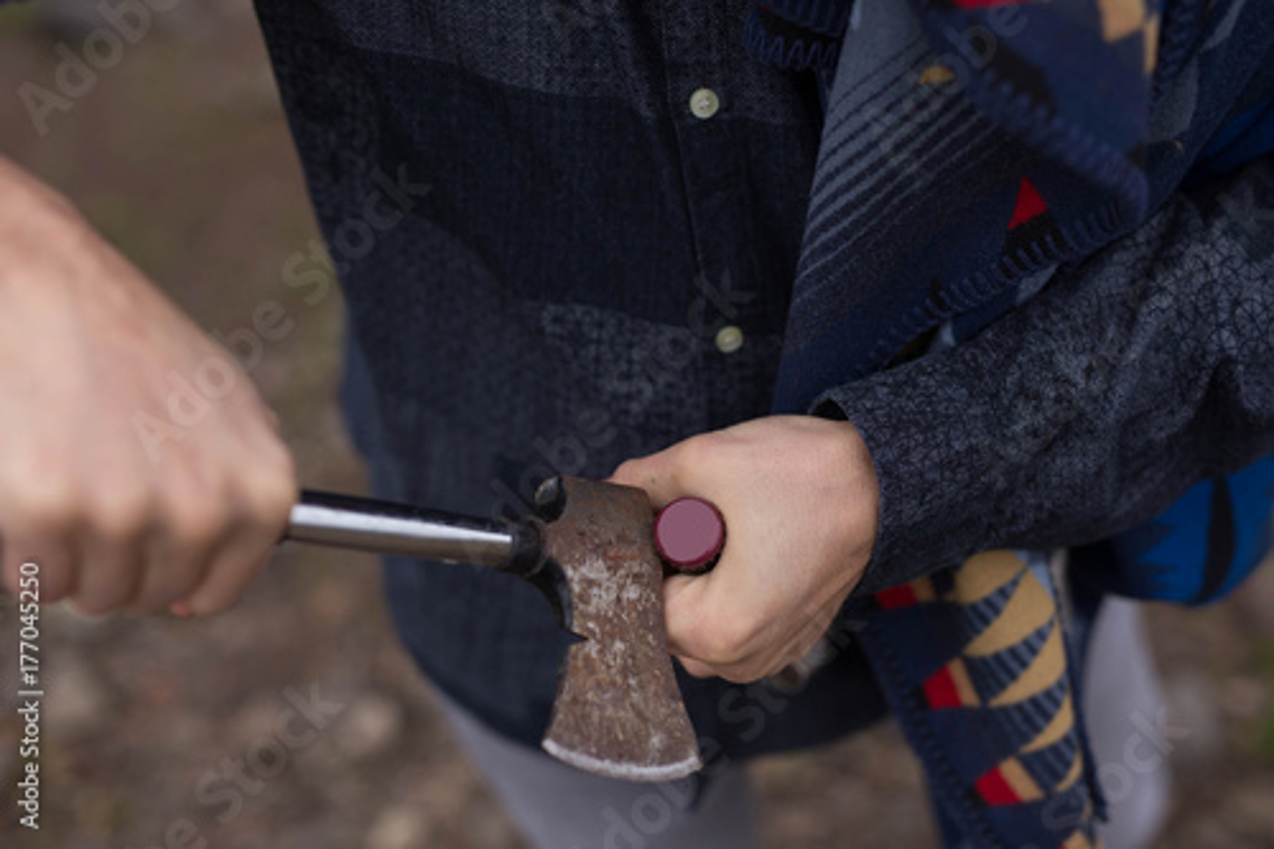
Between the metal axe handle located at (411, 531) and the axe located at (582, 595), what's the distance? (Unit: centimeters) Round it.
Around 8 cm.
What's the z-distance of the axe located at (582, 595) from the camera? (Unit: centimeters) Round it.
Around 79 cm.
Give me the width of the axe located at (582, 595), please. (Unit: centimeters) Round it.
Around 12 cm.
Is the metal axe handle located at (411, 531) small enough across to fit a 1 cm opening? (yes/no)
No.
